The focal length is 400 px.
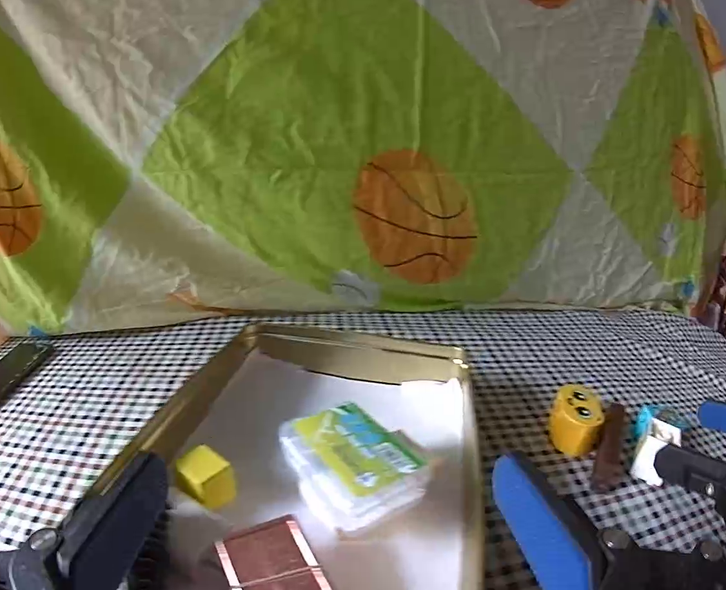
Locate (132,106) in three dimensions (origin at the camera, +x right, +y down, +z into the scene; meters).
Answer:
(-0.235, -0.209, 0.331)

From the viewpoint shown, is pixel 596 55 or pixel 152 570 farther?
pixel 596 55

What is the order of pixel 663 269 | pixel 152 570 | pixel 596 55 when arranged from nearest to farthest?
pixel 152 570
pixel 596 55
pixel 663 269

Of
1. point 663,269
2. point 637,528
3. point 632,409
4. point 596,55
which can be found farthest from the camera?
point 663,269

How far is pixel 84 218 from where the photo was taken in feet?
1.195

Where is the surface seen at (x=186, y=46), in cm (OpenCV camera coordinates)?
(-17.3, -26.5, 32.0)

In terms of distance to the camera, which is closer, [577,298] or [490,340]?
[490,340]

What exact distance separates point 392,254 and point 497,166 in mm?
169

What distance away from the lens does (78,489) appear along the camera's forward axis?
0.195 meters

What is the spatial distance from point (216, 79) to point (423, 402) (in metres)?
0.371

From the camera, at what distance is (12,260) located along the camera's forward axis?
33.2 centimetres

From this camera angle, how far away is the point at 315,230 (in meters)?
0.429

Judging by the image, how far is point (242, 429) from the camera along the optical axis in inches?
10.43

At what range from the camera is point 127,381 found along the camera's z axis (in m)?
0.330

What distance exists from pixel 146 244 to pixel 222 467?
309 mm

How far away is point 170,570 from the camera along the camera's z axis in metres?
0.146

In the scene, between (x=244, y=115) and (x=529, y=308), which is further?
(x=529, y=308)

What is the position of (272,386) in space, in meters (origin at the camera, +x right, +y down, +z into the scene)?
(-0.076, 0.077, 0.319)

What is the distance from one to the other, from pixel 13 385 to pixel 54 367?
5.6 cm

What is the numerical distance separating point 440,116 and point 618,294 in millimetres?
405

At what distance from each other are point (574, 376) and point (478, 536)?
0.944 feet

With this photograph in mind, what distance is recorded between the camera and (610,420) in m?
0.266

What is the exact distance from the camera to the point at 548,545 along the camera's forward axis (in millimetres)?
68
